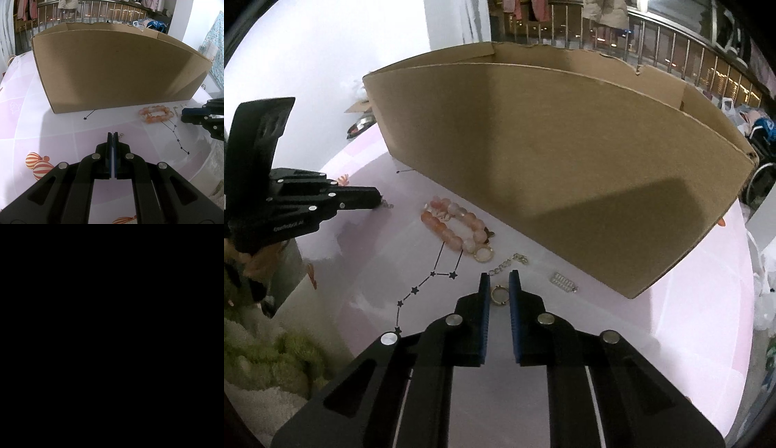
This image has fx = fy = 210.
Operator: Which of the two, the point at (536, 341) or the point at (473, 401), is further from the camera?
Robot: point at (473, 401)
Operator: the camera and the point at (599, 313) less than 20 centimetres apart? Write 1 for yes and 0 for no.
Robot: 1
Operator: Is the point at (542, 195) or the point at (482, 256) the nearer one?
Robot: point at (542, 195)
